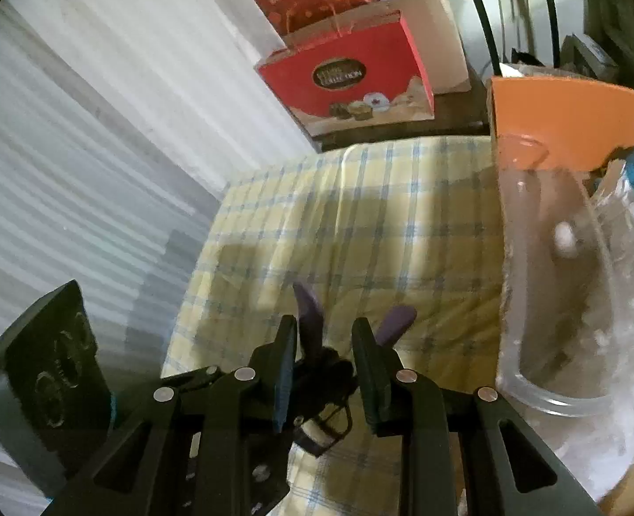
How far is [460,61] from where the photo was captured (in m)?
0.397

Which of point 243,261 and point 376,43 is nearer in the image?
point 243,261

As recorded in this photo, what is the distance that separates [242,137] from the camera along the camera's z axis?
0.427 meters

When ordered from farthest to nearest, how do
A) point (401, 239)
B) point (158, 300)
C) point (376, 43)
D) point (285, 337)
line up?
point (158, 300) > point (376, 43) > point (401, 239) > point (285, 337)

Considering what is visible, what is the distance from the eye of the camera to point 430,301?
0.183 meters

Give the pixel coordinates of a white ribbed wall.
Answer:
(87,158)

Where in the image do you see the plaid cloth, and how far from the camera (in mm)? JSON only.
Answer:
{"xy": [373, 225], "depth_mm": 236}

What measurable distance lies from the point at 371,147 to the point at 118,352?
578 mm

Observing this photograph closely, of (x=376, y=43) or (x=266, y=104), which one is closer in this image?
(x=376, y=43)

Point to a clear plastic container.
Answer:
(550,269)

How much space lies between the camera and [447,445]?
47 mm

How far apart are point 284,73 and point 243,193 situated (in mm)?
310

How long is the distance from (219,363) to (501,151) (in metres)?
0.331

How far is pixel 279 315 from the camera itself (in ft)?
0.803

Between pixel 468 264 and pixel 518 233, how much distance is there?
0.314ft

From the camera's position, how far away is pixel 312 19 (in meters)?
0.392

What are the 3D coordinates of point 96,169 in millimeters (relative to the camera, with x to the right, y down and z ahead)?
(-346, -135, 304)

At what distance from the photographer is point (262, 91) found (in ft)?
1.373

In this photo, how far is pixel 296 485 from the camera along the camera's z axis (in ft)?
0.530

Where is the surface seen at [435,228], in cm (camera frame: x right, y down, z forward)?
(9.5, -2.4, 20.5)
